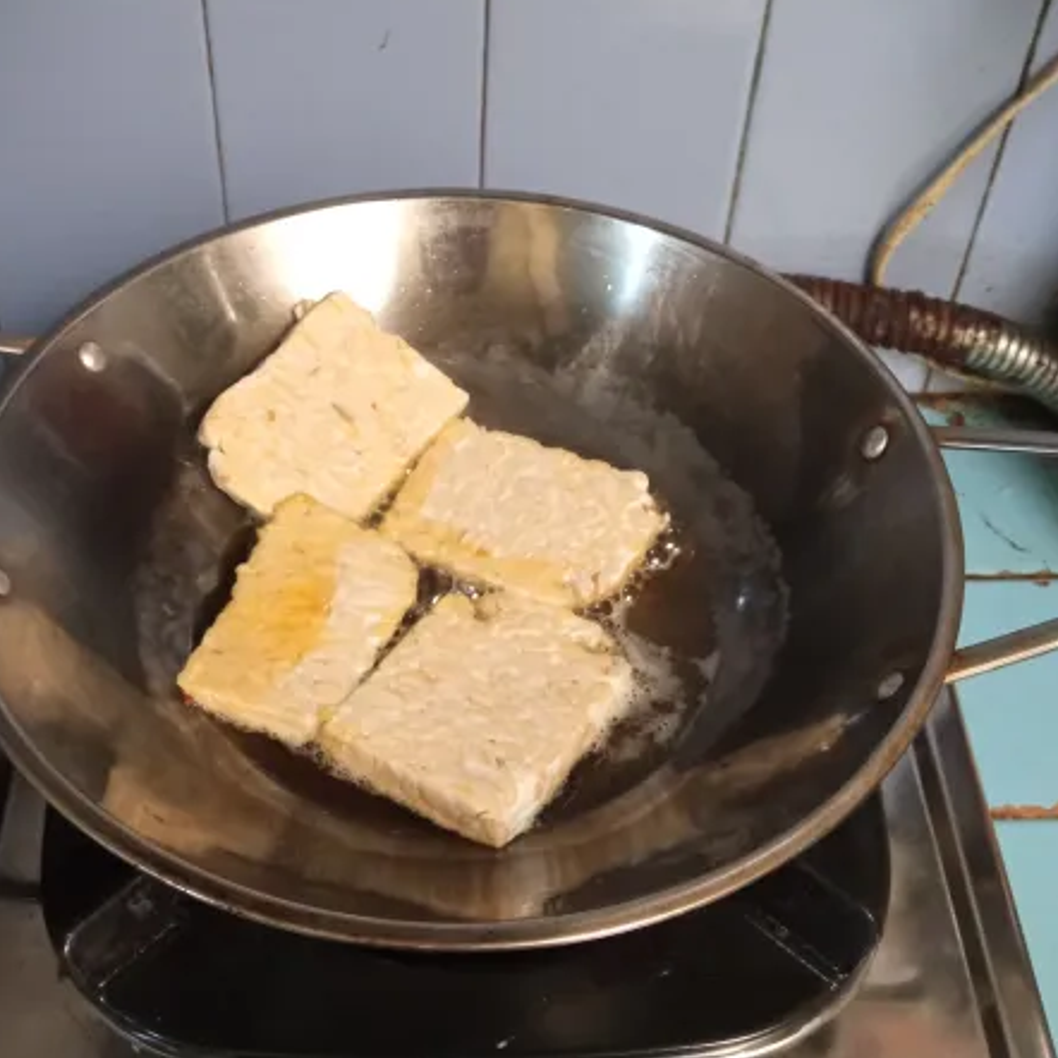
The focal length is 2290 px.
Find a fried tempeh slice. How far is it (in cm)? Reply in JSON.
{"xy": [482, 712], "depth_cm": 69.9}
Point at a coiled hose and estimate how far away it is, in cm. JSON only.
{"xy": [965, 345], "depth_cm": 86.1}
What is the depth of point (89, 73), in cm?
79.2
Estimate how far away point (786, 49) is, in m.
0.798
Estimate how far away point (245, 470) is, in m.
0.760
